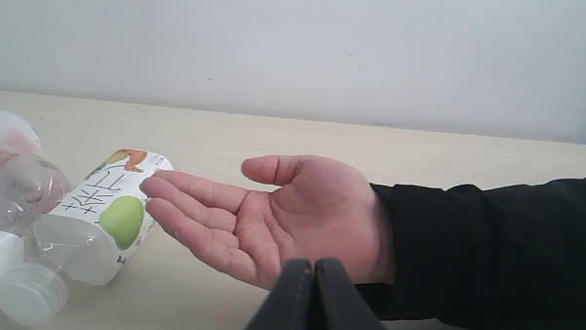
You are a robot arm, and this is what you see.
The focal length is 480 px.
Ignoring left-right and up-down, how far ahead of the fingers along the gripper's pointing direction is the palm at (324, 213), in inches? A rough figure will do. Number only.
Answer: 6
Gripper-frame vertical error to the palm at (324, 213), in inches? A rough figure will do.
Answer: 2 down
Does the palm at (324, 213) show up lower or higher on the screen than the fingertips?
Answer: Higher.
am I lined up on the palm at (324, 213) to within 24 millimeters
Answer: No.
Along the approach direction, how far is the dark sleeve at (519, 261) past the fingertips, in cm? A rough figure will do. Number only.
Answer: 13
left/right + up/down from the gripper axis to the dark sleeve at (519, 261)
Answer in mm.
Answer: 115 to the right, then 72 down
